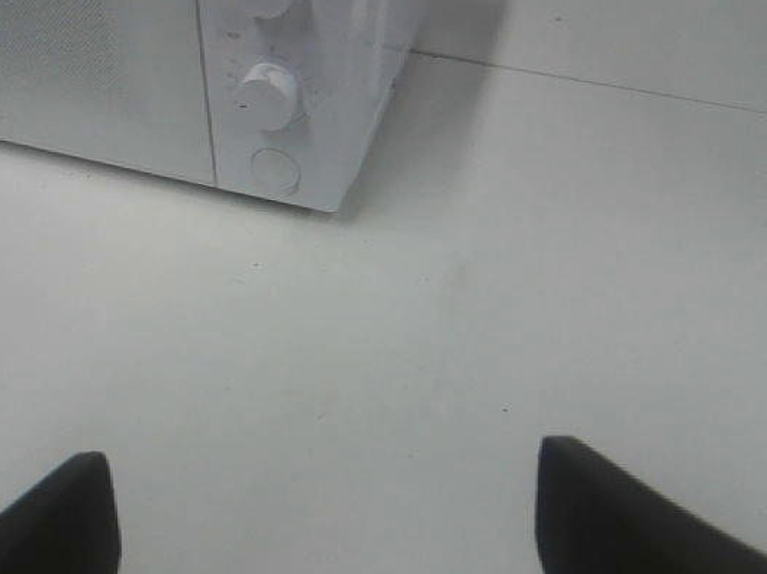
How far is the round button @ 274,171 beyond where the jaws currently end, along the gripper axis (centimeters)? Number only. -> 39.4
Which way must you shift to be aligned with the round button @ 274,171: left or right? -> left
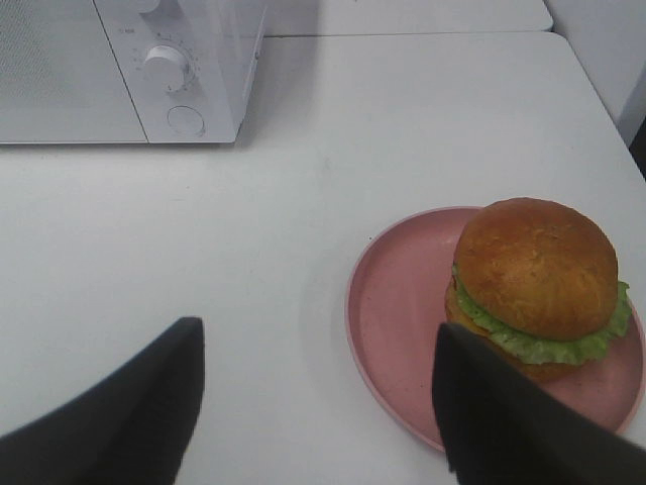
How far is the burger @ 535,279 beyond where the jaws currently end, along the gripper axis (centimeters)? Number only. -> 17.2
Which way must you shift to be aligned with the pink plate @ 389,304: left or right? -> right
